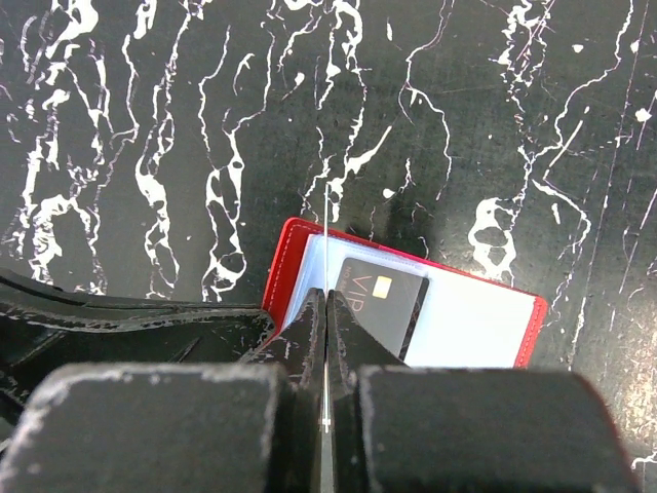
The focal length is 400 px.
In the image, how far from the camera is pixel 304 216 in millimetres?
245

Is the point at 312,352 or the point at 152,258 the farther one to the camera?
the point at 152,258

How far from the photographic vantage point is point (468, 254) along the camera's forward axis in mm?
224

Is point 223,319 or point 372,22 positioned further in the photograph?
point 372,22

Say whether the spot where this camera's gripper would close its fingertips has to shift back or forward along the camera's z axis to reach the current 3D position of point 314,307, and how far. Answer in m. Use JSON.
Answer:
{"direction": "back", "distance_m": 0.026}

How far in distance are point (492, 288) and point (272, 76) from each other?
18.2 centimetres

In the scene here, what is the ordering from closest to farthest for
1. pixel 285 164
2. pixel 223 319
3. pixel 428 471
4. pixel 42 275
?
pixel 428 471
pixel 223 319
pixel 285 164
pixel 42 275

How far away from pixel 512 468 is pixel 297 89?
0.248m

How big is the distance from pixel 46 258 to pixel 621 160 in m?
0.369

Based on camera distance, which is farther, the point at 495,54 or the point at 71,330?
the point at 495,54

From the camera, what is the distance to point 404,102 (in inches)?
9.15

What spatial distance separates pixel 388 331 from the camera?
21.0cm

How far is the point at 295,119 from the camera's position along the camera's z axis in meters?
0.247

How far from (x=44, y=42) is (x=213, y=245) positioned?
20.1 cm

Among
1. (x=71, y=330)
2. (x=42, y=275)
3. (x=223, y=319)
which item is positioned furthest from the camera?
(x=42, y=275)

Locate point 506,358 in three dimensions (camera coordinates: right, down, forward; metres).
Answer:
(0.093, 0.058, 0.215)

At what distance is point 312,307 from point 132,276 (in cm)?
19.6

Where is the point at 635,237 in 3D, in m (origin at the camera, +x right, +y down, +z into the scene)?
(0.157, -0.007, 0.206)

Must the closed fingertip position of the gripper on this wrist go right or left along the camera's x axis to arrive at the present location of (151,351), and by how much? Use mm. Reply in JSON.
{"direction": "left", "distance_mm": 64}

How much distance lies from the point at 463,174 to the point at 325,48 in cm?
11.3

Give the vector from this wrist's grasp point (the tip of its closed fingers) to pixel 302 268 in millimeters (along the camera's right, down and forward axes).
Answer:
(-12, -11, 40)

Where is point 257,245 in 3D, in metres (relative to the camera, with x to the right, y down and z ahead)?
(-0.047, -0.003, 0.251)

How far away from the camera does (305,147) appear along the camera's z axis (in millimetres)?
245

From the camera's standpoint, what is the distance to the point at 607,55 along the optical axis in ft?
0.688

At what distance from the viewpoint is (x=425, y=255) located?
0.751 feet

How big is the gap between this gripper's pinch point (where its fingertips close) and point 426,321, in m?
0.092

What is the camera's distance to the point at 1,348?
11.2 cm
